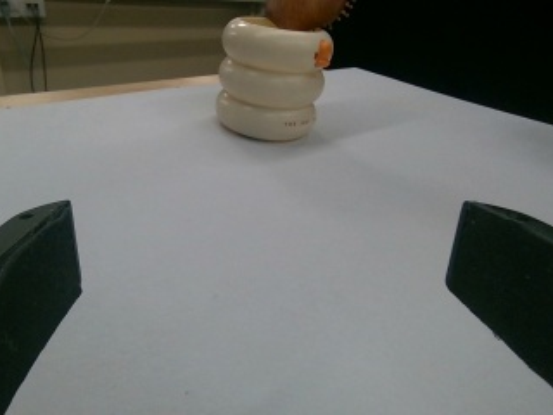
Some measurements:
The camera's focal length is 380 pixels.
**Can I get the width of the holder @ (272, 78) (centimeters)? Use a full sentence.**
The holder @ (272, 78) has a width of 9.7 cm.

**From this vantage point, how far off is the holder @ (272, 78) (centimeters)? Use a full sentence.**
The holder @ (272, 78) has a depth from the camera of 33.1 cm.

